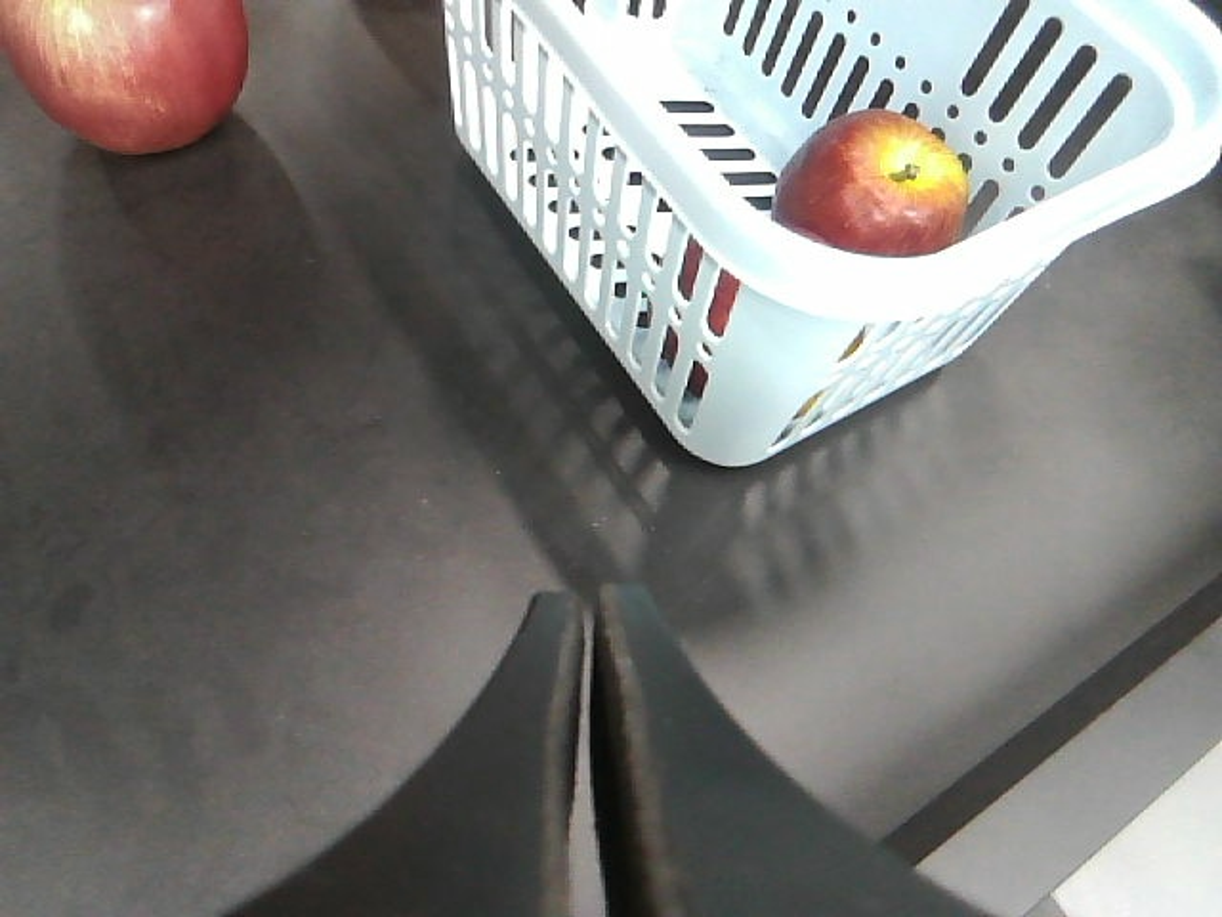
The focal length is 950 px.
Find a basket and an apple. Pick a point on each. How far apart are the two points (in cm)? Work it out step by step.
Basket: at (634, 125), depth ≈ 26.0 cm
Apple: at (871, 186), depth ≈ 35.3 cm
Difference across the image ≈ 9.3 cm
Depth difference = 35.3 - 26.0 = 9.3 cm
Total distance = sqrt(difference across the image^2 + depth difference^2) = sqrt(9.3^2 + 9.3^2) = 13.2 cm
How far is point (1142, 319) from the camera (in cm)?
44.2
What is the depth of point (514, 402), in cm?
37.4
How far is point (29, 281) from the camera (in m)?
0.376
